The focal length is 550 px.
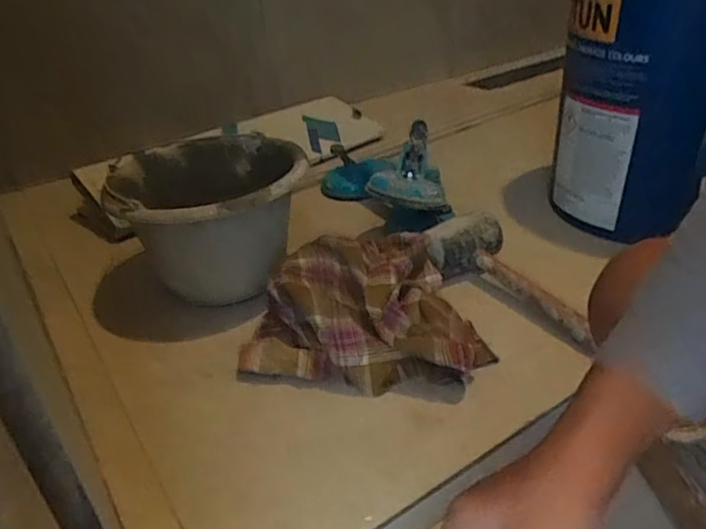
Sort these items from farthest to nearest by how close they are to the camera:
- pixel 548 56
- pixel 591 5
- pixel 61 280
pixel 548 56 > pixel 61 280 > pixel 591 5

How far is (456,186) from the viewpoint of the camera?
110.3 cm

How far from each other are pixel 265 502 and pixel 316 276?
24.1cm

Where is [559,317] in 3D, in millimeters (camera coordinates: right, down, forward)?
(224, 59, 622)

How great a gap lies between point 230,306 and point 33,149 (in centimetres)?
73.9

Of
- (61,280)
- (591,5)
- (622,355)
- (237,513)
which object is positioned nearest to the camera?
(622,355)

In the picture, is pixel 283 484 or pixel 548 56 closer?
pixel 283 484

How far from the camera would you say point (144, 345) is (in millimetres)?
635

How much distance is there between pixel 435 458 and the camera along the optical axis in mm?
500

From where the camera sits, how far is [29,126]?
1055 mm

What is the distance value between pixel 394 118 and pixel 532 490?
3.553ft

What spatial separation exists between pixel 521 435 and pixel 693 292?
0.237 meters

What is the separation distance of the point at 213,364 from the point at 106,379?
4.73 inches

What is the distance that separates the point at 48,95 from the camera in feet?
3.230

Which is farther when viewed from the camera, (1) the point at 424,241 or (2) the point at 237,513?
(1) the point at 424,241

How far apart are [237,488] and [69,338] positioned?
307mm

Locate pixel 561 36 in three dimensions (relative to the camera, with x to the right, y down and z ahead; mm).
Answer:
(602, -661, 1653)

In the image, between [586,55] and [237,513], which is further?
[586,55]

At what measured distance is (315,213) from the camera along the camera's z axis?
0.896 meters

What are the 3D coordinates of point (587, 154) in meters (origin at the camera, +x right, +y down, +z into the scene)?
(0.316, -0.149, 0.774)

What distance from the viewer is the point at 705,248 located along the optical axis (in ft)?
1.108

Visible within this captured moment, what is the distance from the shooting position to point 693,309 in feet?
1.085

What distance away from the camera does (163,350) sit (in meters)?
0.632
